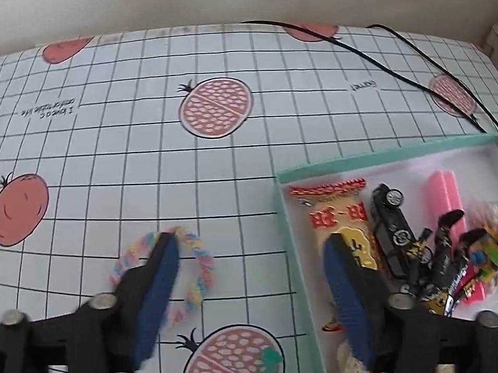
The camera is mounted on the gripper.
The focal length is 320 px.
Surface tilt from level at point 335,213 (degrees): 5 deg
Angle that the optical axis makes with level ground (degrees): 64 deg
